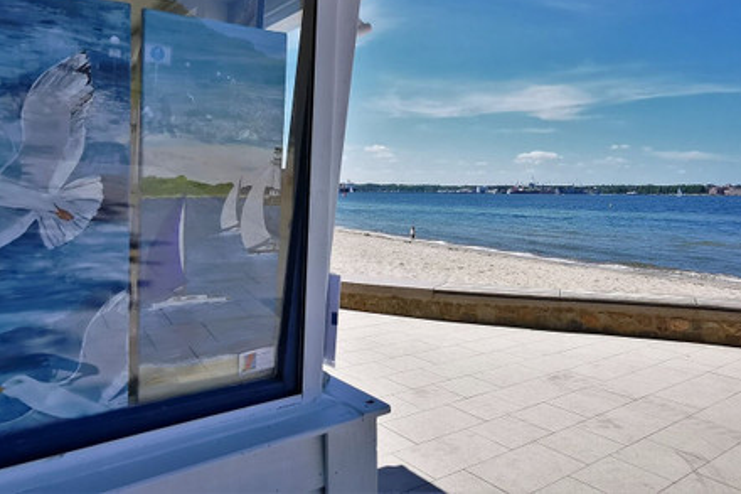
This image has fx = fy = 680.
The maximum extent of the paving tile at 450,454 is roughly 0.58 meters.
